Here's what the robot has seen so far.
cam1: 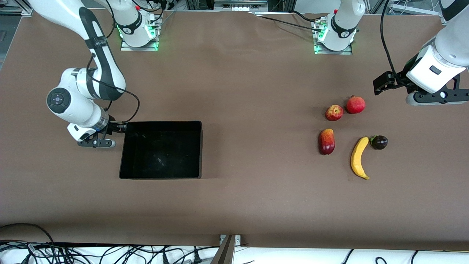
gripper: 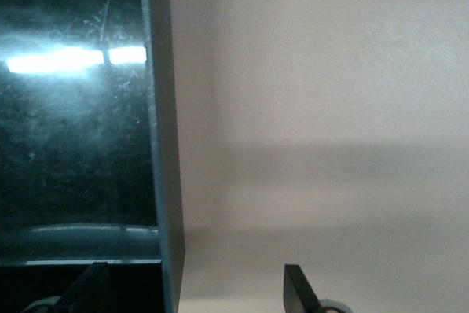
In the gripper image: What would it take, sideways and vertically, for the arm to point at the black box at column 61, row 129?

Left 4 inches, up 3 inches.

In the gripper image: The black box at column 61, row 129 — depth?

About 9 inches.

